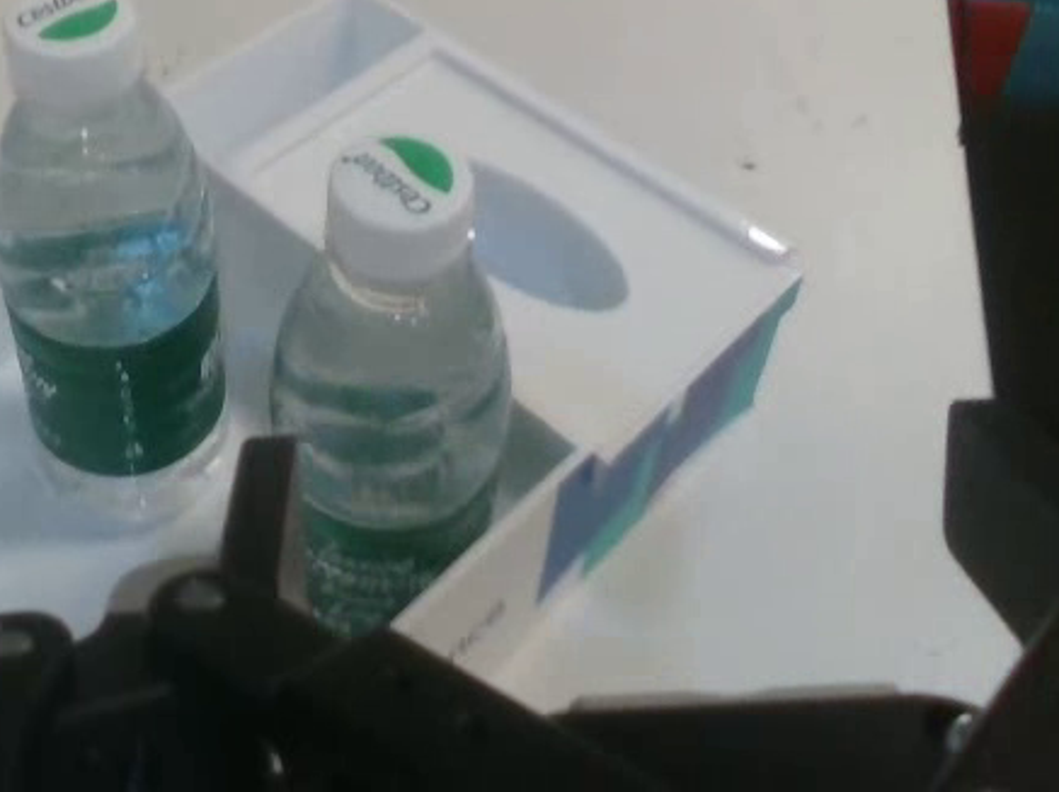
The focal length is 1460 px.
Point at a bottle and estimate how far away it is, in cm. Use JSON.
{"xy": [391, 386], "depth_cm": 33.6}
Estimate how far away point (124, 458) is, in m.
0.43
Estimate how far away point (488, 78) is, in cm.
51.0
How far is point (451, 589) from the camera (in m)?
0.37
